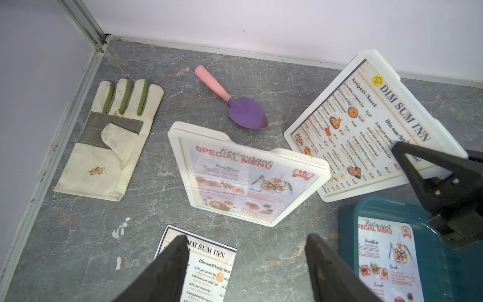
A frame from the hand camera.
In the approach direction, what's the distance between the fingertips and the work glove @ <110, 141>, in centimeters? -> about 26.6 cm
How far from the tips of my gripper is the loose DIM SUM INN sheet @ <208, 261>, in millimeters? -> about 269 mm
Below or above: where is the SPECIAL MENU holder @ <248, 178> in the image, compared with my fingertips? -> above
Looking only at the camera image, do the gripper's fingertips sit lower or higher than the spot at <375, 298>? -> higher
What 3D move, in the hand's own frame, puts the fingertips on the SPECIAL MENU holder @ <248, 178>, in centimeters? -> 0.6 cm right / 3.6 cm down / 10.8 cm forward
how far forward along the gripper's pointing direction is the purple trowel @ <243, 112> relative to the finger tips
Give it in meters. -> about 0.340 m
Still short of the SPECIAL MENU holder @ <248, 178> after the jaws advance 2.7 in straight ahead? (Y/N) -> Y
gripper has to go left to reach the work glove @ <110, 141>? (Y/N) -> Y
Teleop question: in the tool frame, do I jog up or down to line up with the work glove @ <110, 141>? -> down
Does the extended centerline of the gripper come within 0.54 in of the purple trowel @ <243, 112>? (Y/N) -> N
